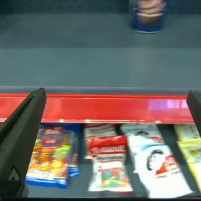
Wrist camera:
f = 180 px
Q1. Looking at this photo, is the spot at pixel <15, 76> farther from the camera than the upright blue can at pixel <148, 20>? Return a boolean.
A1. false

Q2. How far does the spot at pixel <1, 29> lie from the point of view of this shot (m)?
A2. 0.354 m

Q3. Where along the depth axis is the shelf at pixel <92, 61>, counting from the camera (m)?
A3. 0.263 m

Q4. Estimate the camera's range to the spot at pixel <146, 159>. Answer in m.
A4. 0.479 m

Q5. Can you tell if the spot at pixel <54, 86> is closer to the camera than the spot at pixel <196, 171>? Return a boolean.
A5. true

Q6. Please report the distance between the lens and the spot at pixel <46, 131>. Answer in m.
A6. 0.559 m

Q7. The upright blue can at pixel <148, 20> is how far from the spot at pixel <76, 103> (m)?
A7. 0.203 m

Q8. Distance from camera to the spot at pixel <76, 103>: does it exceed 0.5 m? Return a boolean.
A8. false

